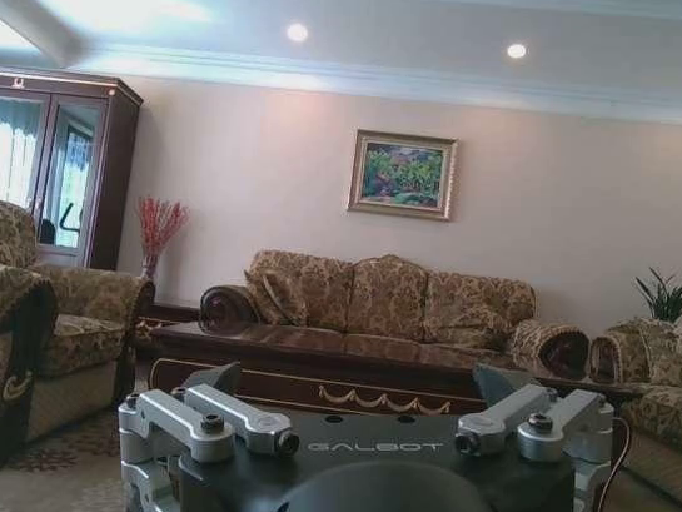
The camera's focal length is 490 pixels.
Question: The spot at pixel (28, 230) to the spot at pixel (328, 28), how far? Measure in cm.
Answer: About 234 cm

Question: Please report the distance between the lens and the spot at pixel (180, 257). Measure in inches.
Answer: About 154 in

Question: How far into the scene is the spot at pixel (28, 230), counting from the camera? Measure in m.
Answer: About 2.47 m

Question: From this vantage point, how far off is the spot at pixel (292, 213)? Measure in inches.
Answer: About 154 in

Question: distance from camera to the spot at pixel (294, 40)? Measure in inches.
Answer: About 144 in

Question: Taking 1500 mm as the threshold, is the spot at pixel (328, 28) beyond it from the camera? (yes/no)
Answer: Yes

